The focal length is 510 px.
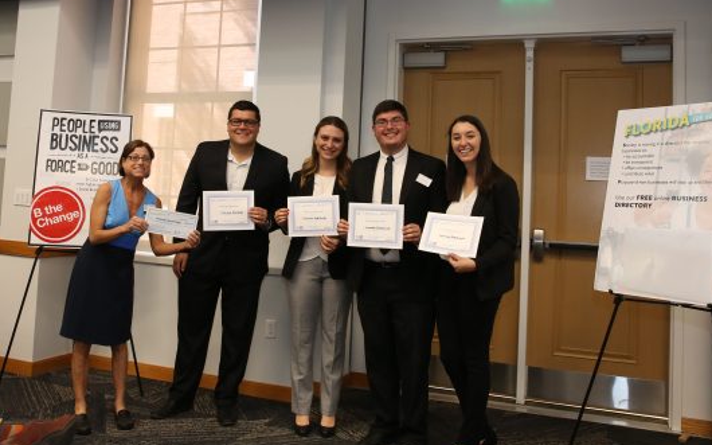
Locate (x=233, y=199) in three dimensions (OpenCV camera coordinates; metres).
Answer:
(-0.60, -0.11, 2.51)

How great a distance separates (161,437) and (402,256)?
145cm

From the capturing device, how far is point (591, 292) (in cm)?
310

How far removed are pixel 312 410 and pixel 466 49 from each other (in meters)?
2.51

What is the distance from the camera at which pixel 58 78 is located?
139 inches

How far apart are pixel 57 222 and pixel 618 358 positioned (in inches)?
136

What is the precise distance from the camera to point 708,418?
2.71m

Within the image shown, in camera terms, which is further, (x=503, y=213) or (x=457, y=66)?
(x=457, y=66)

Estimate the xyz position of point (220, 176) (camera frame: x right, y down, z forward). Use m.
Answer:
(-0.70, -0.24, 2.65)

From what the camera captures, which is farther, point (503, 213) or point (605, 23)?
point (605, 23)

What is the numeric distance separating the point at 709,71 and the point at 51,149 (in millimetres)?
3824

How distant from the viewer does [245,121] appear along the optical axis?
2.62 meters

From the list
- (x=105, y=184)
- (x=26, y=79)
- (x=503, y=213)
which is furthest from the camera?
(x=26, y=79)

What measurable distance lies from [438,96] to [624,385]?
219cm

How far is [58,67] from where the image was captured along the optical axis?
3528mm

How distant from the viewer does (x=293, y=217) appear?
93.9 inches

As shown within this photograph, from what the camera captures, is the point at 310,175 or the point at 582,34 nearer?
the point at 310,175

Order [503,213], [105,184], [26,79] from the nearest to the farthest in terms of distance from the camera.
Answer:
[503,213], [105,184], [26,79]

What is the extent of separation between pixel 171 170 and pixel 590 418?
10.5 feet

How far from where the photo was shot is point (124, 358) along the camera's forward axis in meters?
2.64

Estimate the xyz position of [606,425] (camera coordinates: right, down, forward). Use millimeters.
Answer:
(1428, 1156, 2826)

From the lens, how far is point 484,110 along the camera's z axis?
3.34 meters

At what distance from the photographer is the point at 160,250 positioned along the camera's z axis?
2.61 metres
